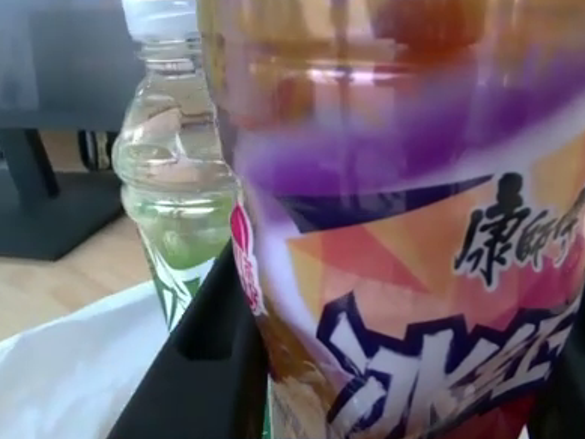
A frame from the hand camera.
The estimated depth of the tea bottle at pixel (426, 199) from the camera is 2.3 in.
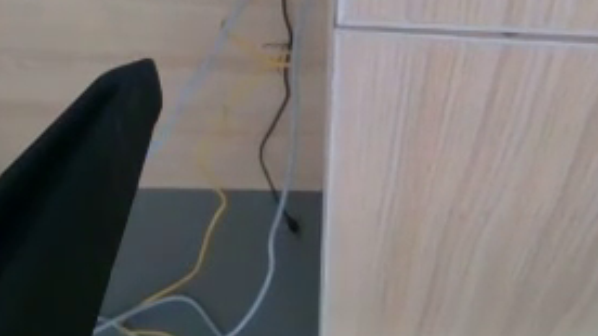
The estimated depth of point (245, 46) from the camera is 41.5 in.
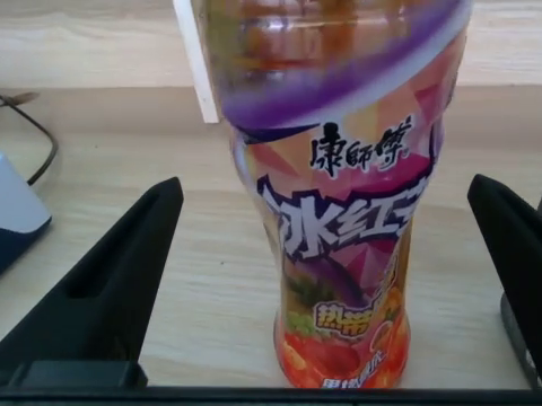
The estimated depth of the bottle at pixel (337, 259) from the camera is 4.1 in.
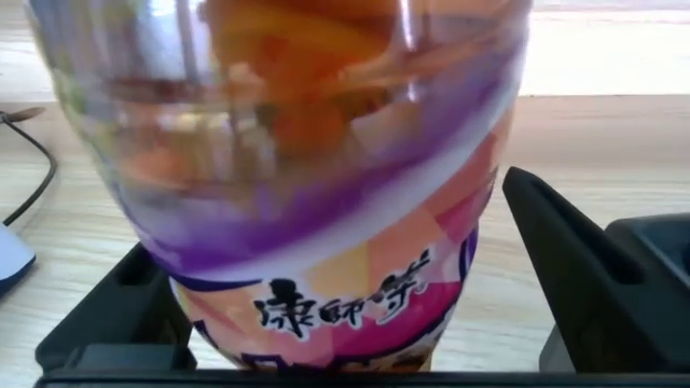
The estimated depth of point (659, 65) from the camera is 12.7 in.
